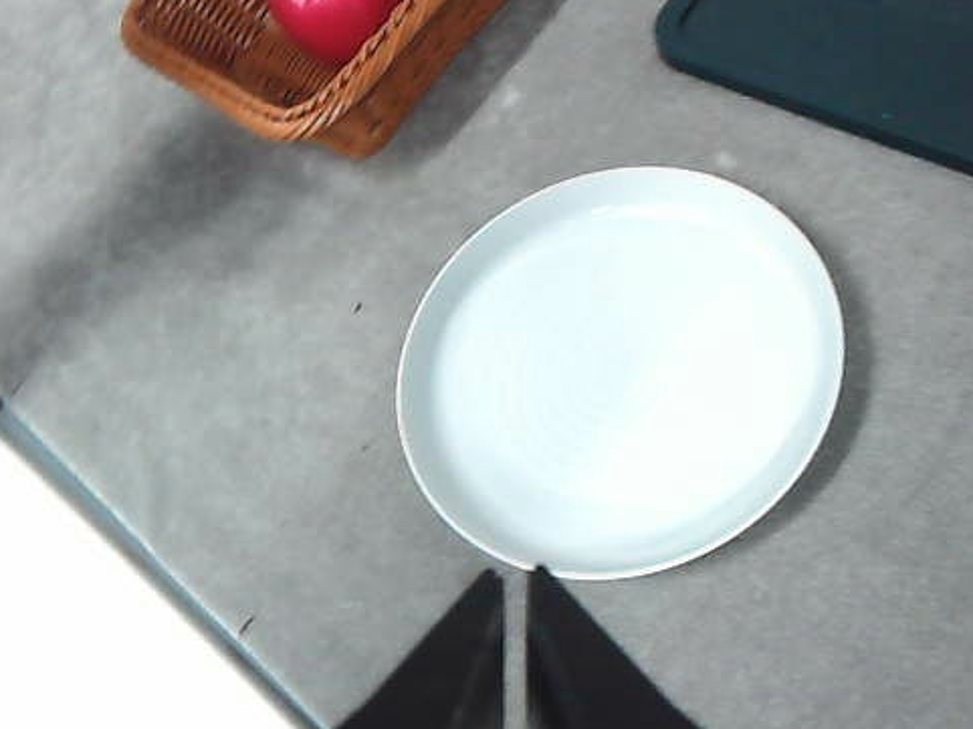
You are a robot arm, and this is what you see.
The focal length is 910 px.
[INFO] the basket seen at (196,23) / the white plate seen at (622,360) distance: 0.35 metres
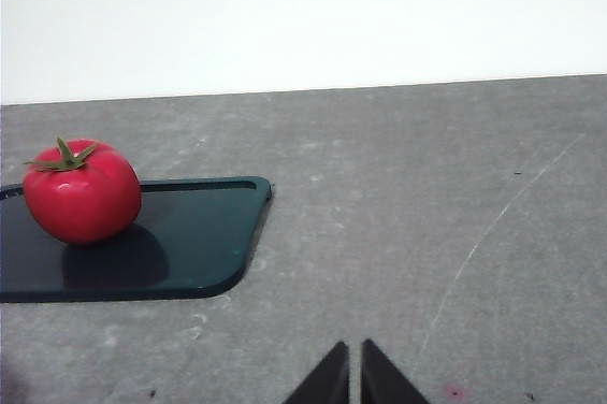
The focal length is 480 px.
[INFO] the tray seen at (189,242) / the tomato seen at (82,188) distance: 0.08 metres
